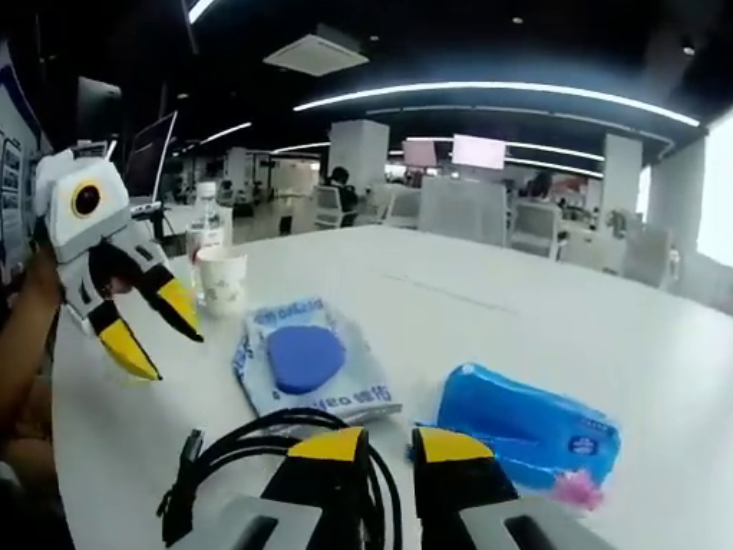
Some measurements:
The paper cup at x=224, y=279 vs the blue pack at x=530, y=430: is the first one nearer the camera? no
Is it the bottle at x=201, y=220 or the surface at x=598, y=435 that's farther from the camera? the bottle at x=201, y=220
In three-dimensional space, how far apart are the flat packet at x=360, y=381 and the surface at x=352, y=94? 480.5 centimetres
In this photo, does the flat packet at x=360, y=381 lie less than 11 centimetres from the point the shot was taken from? no
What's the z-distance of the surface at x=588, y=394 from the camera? 23.9 centimetres
